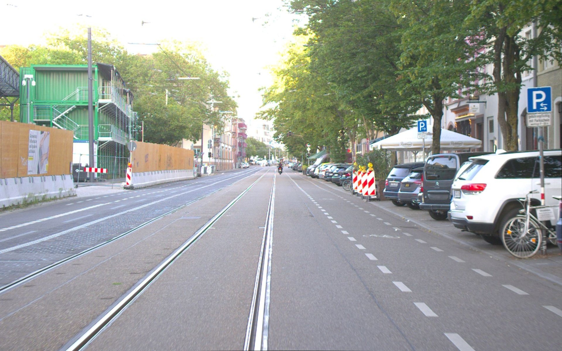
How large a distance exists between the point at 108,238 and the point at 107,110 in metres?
55.8

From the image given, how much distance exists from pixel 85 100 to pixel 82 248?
5849cm

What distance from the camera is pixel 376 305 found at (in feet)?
35.2

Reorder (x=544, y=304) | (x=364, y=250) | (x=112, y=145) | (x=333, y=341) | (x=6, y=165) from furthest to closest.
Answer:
(x=112, y=145)
(x=6, y=165)
(x=364, y=250)
(x=544, y=304)
(x=333, y=341)

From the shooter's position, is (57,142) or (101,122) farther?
(101,122)

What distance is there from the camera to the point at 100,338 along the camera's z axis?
8807mm

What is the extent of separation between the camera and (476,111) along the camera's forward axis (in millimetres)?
52741

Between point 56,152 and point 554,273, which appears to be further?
point 56,152

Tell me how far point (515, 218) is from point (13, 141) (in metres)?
23.1

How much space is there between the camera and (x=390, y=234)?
22037 mm

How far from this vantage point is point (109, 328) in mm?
9248

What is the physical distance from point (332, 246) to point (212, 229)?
503 cm

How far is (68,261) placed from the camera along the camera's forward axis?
1539cm

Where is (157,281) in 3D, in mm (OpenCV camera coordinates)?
(-1544, 1390, 12755)

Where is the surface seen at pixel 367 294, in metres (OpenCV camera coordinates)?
(1.02, 1.41, 11.61)

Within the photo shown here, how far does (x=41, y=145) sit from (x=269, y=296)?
28.7 m

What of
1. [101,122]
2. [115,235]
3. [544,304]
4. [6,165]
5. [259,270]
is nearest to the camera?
[544,304]

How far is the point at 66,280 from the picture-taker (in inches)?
502

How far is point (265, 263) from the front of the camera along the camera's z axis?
14.9 metres

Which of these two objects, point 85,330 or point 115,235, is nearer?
point 85,330

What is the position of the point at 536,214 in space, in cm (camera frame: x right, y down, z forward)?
(419, 70, 1634)

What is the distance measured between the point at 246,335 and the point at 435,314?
2395 mm

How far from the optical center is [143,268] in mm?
14223
